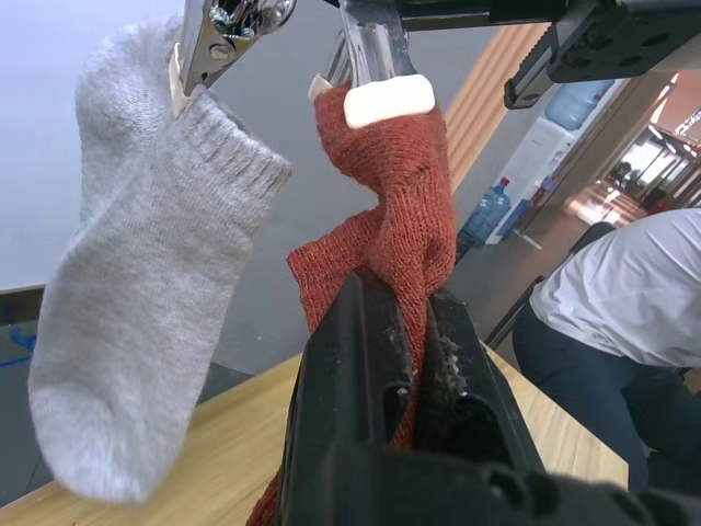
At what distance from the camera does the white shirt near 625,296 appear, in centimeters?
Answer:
88
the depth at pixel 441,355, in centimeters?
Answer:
7
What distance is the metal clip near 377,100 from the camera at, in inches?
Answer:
3
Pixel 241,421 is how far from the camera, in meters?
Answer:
0.29
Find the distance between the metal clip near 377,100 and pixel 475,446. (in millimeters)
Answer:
62
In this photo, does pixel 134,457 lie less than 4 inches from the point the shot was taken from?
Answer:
no
